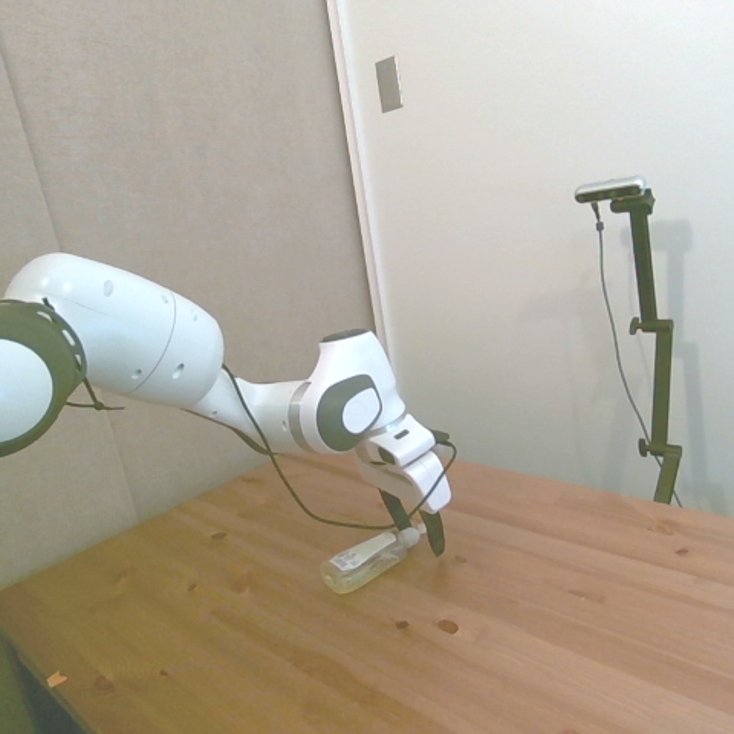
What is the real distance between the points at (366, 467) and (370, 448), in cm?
11.4
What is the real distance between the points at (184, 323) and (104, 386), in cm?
8.7
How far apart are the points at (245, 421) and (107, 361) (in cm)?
26.2
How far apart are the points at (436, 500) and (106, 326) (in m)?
0.458
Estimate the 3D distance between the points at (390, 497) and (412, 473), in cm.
15.8
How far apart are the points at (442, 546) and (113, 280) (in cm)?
57.1
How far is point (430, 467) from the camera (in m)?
0.789
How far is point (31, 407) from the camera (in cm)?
40.8
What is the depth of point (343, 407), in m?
0.713
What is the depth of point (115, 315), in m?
0.501
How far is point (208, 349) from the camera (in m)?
0.568
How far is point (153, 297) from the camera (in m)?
0.535
